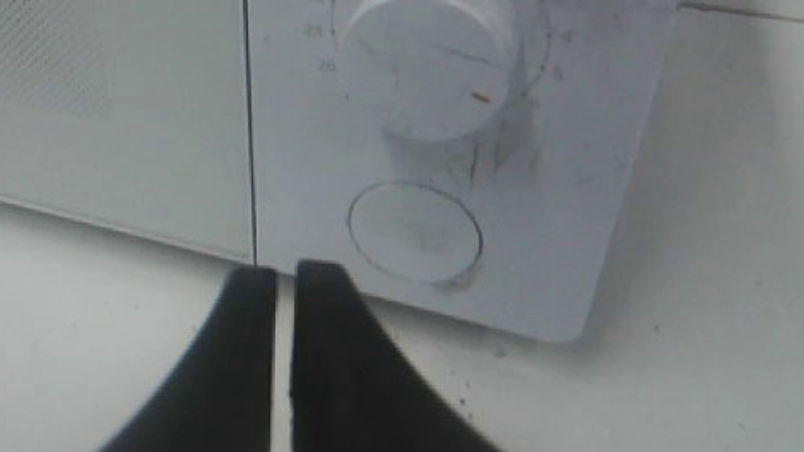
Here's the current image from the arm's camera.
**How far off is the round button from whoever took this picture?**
22.8 centimetres

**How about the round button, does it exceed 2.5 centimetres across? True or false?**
true

